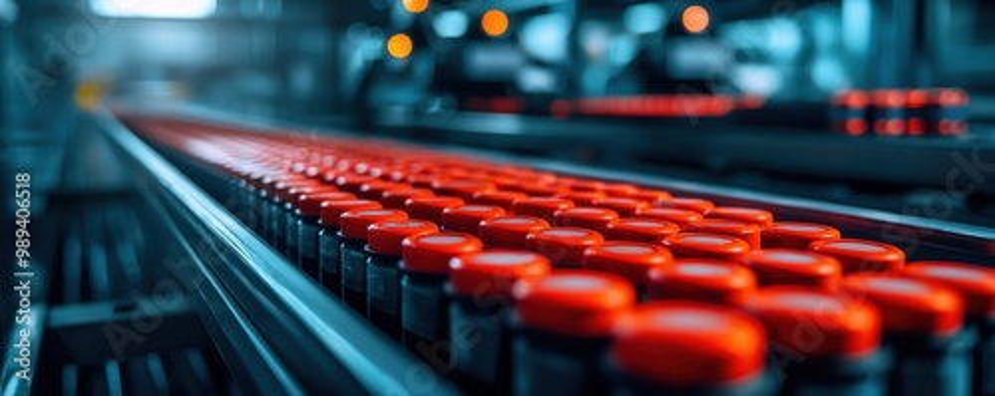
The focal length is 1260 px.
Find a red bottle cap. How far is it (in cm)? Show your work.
Pixel: (689, 345)
Opposite edges: (615, 341), (765, 349)
Apparent span = √((765 − 615)² + (349 − 341)²) = 150 px
Real span ≈ 3.0 cm
Depth = focal length × real span ÷ apparent span = 1260 × 3.0 ÷ 150 = 25.2 cm
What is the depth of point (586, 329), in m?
0.265
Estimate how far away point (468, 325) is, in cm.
28.9
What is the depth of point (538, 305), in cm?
26.7
